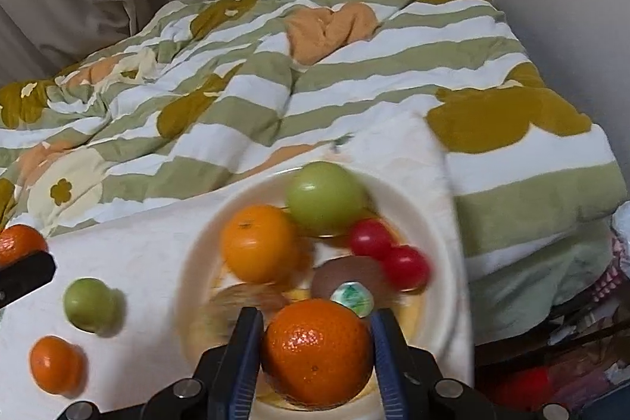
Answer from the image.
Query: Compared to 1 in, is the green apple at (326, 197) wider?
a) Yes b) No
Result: a
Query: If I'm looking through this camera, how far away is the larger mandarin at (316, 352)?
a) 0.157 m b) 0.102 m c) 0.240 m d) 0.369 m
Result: b
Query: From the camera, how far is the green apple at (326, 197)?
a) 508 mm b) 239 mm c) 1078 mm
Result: b
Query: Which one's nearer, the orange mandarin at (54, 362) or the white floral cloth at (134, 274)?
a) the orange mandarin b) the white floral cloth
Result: a
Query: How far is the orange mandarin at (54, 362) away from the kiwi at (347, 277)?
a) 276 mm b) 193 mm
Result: a
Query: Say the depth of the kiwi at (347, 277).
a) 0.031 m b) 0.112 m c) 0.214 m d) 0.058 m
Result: c
